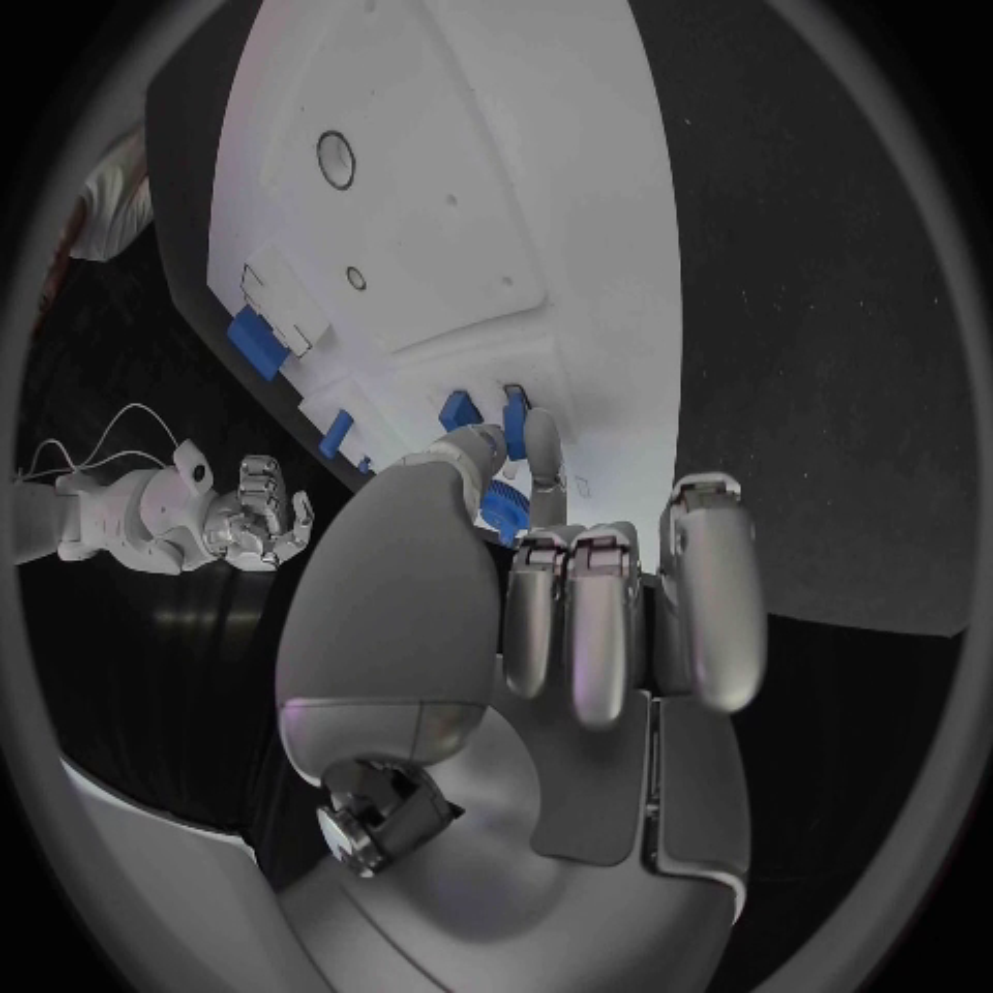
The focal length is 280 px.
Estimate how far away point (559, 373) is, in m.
0.119
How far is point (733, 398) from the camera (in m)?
0.096
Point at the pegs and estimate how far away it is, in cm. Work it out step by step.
Location: (460, 406)
Edges: (439, 420), (474, 403)
Size in the image = √((474 - 439)² + (420 - 403)²) = 39 px
Real size ≈ 2.1 cm
Depth = focal length · real size / size in the image = 280 · 2.1 / 39 = 15.1 cm
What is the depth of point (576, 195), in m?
0.068
